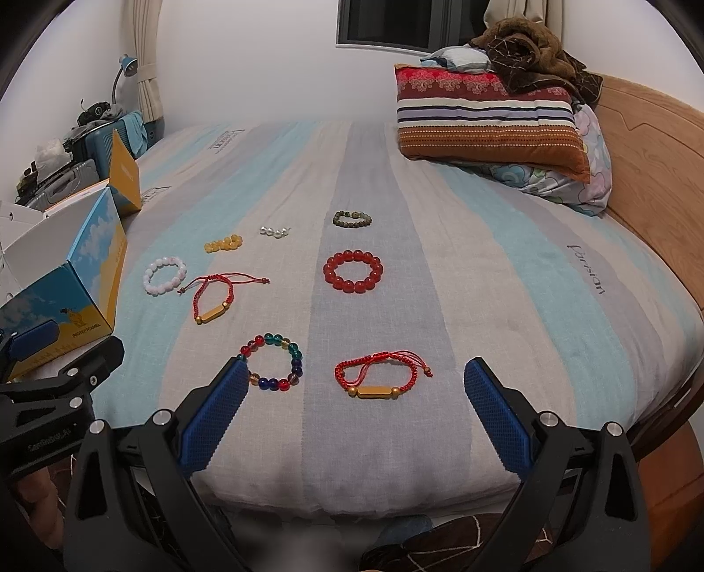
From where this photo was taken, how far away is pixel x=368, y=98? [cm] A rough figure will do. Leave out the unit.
105
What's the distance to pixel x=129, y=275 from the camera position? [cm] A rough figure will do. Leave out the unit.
30
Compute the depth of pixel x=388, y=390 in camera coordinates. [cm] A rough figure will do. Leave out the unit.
22
